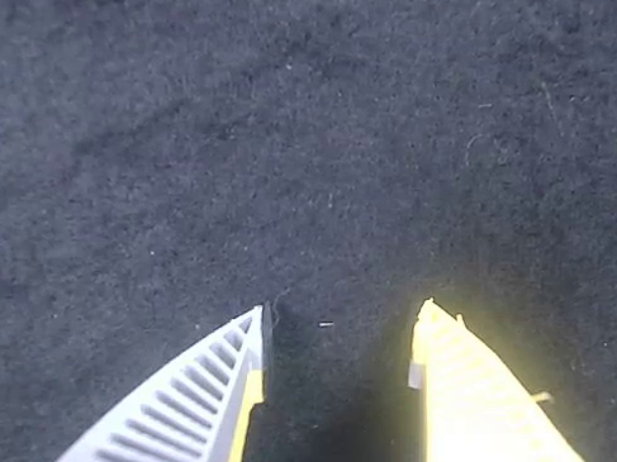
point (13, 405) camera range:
11.9 centimetres
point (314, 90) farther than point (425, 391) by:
2.1 centimetres
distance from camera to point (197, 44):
11.4 centimetres
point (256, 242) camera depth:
12.1 centimetres
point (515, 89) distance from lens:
12.3 centimetres
